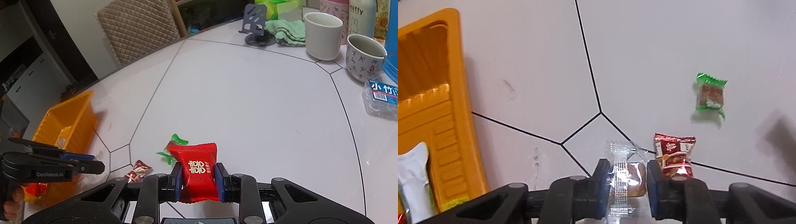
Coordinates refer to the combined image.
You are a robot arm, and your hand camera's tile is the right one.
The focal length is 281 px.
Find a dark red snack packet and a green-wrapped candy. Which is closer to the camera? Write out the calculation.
Dark red snack packet: at (675, 159), depth: about 21.1 cm
Green-wrapped candy: at (709, 98), depth: about 24.3 cm
Compare the depths: 21.1 < 24.3
Closer to the camera: dark red snack packet
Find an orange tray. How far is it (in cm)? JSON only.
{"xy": [404, 93], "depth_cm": 21.2}
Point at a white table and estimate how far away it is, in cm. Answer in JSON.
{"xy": [675, 18], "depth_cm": 31.6}
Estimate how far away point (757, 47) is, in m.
0.310
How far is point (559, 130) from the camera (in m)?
0.229
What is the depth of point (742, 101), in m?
0.266
